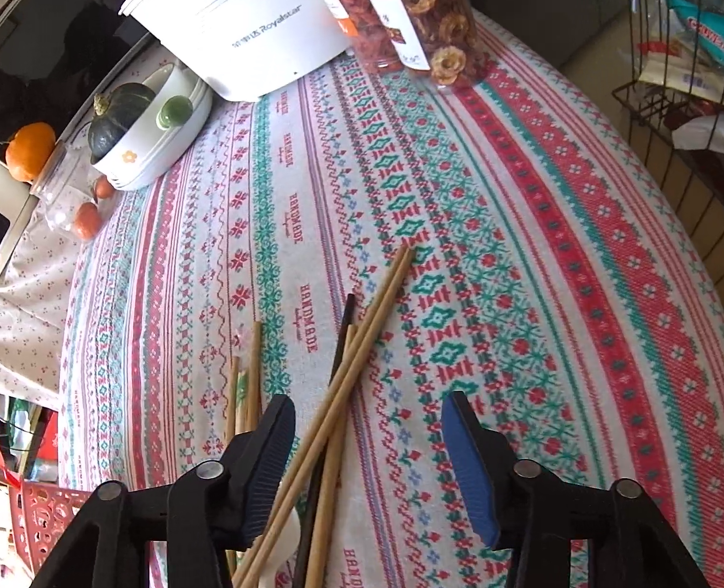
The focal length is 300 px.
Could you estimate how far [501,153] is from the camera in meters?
0.181

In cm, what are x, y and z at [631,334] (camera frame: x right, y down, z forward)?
(11.3, 1.6, 11.7)

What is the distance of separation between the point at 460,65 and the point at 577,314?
0.176m

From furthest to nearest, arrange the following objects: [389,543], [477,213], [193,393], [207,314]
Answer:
[207,314] > [193,393] > [477,213] > [389,543]

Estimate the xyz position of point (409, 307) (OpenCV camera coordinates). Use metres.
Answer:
(0.023, 0.007, 0.172)

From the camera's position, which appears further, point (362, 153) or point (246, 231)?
point (246, 231)

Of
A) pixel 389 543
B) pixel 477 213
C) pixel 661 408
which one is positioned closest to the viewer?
pixel 661 408

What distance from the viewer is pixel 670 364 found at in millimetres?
103

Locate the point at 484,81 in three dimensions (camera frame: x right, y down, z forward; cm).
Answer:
(8.6, -15.1, 20.8)

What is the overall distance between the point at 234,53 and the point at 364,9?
12.6cm

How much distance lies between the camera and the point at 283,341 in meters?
0.197

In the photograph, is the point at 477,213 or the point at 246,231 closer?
the point at 477,213

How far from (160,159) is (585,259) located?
15.52 inches

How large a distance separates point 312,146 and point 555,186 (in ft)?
0.571

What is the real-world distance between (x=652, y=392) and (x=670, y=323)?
0.031 metres

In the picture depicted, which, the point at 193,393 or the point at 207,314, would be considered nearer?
the point at 193,393

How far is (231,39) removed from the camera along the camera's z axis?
0.228 metres

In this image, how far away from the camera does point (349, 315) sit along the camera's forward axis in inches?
7.21

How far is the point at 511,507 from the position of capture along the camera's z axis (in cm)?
6.5

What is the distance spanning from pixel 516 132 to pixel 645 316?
128 millimetres

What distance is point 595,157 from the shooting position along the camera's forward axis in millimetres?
152

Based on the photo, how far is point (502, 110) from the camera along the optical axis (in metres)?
0.192

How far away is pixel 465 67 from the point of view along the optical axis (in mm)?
198
